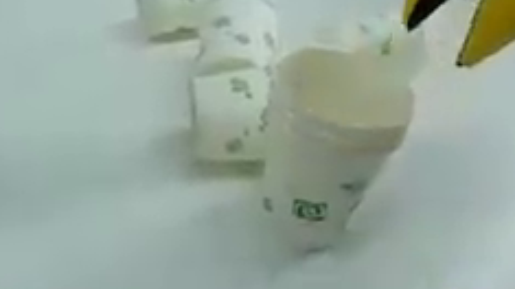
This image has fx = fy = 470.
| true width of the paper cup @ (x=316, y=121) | 6.1 cm. |
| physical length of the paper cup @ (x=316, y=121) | 11.1 cm. |
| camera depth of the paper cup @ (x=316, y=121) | 20.7 cm. |
